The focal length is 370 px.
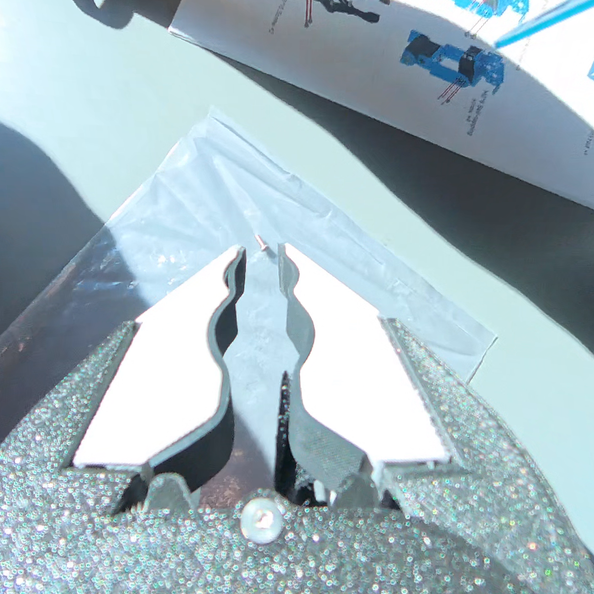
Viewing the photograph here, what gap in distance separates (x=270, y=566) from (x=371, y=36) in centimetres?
21.7

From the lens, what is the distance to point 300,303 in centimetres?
10.1

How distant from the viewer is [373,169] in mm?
182

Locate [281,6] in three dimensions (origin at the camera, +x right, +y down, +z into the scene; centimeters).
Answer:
(-0.9, -14.4, 17.7)

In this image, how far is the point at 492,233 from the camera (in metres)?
0.190

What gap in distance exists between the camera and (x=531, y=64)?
0.642ft

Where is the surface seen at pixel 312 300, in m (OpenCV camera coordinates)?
(0.003, 0.000, 0.102)

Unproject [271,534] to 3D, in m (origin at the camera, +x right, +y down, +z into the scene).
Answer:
(-0.004, 0.033, 0.052)

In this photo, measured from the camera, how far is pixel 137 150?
164 mm

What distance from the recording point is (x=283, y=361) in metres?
0.171

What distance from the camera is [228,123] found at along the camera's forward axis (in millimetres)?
171

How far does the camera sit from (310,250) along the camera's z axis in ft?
0.575

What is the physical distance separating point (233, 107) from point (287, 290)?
103 millimetres

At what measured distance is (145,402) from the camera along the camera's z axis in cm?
7.2
